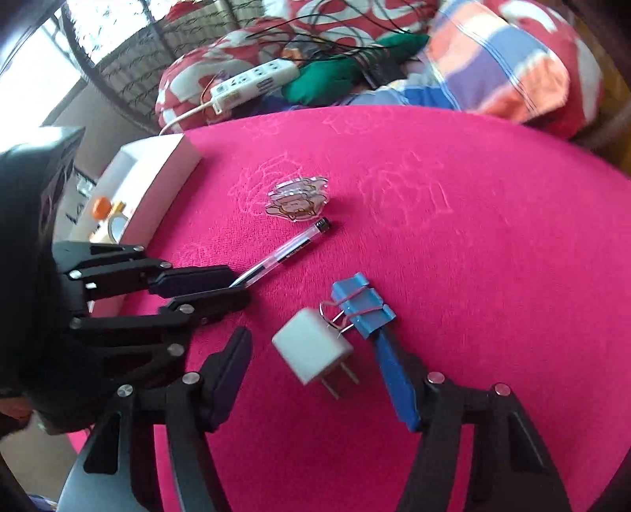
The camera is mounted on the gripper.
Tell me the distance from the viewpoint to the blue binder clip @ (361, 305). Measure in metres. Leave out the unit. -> 0.121
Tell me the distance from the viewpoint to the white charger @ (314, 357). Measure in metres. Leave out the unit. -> 0.103
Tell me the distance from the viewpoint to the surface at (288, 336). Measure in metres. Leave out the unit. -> 0.111
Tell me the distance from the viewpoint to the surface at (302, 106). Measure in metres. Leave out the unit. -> 0.282
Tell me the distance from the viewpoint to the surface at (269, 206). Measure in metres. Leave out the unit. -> 0.156
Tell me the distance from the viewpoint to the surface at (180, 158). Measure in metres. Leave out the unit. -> 0.218
